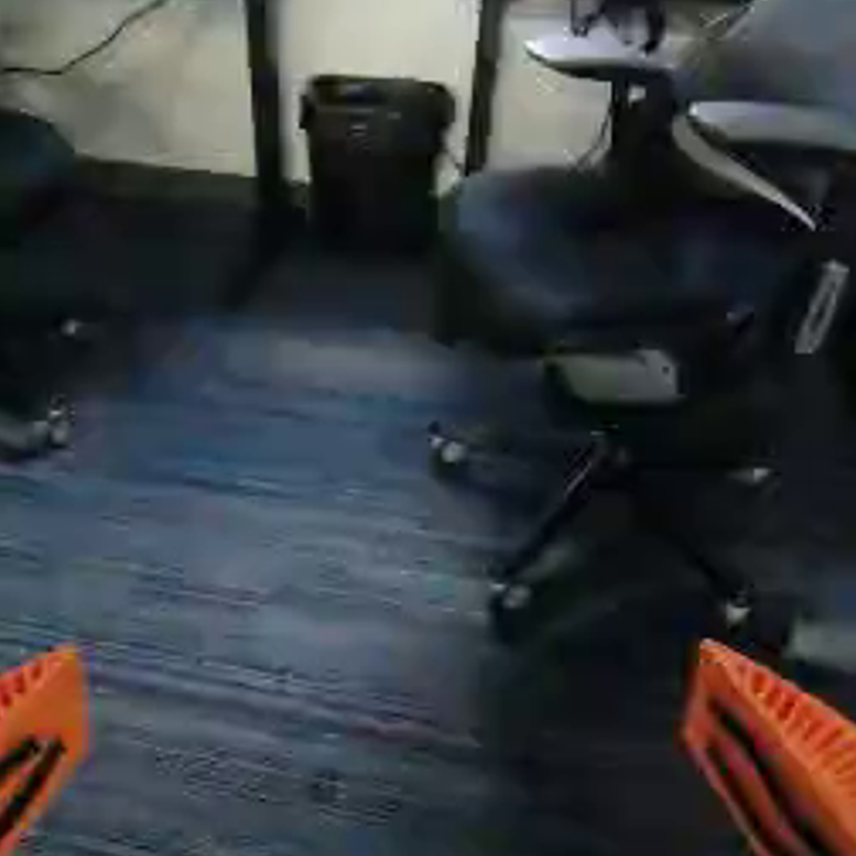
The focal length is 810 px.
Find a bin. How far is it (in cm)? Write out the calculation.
Position in the image: (375, 154)
Opposite edges: (306, 161), (435, 170)
Span in pixels = √((435 - 306)² + (170 - 161)²) = 129 px
True span ≈ 33.7 cm
Distance from the camera = focal length · true span / span in pixels = 810 · 33.7 / 129 = 211.6 cm
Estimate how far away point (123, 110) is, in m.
2.393
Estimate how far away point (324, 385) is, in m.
1.763
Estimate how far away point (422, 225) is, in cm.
223.1
